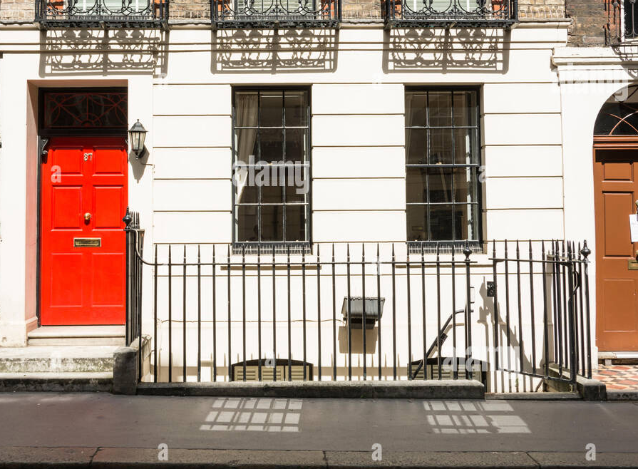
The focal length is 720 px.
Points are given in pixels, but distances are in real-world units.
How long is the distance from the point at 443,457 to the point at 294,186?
458cm

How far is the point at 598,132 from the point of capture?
9.84 m

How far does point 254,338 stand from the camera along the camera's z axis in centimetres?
928

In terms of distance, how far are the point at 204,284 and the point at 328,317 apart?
168 centimetres

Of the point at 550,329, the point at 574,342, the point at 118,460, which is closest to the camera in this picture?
the point at 118,460

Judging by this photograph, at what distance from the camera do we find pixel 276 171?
957 cm

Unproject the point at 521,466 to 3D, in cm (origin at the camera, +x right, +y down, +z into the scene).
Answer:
(158, 182, 581)

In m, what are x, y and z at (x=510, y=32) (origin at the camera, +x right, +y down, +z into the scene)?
(2.52, -2.67, 9.53)

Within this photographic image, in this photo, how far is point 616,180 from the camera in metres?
9.87

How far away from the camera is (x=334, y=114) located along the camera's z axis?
30.9ft

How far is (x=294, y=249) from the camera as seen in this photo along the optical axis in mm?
9396

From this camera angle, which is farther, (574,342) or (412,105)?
(412,105)

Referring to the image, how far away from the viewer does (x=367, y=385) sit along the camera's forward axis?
786cm

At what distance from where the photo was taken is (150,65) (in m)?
9.20

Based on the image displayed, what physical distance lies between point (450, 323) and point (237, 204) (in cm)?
321

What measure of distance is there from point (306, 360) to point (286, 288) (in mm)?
964

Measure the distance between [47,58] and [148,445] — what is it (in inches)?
217

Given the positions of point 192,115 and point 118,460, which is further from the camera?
point 192,115

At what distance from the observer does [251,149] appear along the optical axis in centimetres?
957

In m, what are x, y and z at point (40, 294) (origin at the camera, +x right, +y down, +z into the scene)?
(-3.71, 0.81, 9.35)

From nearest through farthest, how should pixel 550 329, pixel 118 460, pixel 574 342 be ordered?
1. pixel 118 460
2. pixel 574 342
3. pixel 550 329

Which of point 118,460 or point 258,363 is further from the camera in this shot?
point 258,363

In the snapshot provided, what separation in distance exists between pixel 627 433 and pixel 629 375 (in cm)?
260
